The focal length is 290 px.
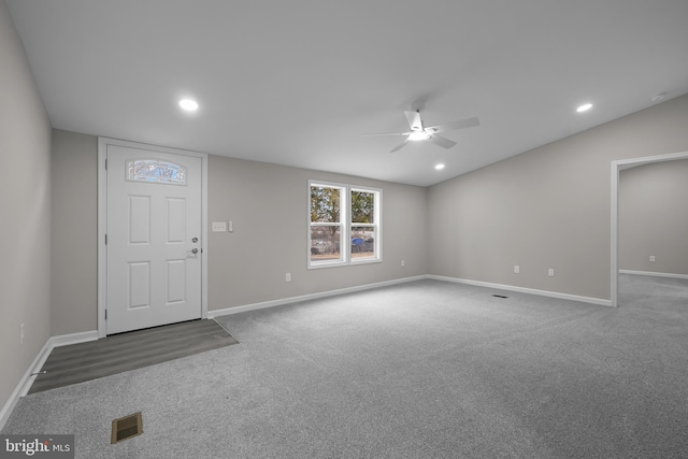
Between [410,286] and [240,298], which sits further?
[410,286]

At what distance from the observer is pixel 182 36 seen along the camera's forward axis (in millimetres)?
2023

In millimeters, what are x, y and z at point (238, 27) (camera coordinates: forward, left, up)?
(2014, 737, 1406)

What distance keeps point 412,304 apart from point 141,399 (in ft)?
11.8

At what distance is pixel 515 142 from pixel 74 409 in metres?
6.12

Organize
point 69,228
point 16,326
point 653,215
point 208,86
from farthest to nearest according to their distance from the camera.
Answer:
point 653,215
point 69,228
point 208,86
point 16,326

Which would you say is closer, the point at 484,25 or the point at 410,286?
the point at 484,25

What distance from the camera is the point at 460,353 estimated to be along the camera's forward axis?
280 centimetres

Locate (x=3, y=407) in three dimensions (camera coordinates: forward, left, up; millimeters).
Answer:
(1779, 2092, -1097)

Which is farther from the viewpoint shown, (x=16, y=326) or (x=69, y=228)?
(x=69, y=228)

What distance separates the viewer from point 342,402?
6.58ft

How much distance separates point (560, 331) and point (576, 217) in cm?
237

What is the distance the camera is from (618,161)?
171 inches

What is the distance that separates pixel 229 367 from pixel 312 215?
3117 mm

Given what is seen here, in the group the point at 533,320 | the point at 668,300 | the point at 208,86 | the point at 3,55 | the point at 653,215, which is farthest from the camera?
the point at 653,215

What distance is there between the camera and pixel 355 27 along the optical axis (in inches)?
84.2

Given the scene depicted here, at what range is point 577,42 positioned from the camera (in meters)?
2.62

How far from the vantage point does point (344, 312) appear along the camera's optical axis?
4203mm

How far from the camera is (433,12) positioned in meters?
2.09

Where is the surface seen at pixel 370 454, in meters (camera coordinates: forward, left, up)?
(1.53, -0.14, -1.19)

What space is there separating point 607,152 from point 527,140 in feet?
3.64

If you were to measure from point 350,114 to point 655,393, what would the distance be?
3.55 m

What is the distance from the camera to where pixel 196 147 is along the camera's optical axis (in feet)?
12.4
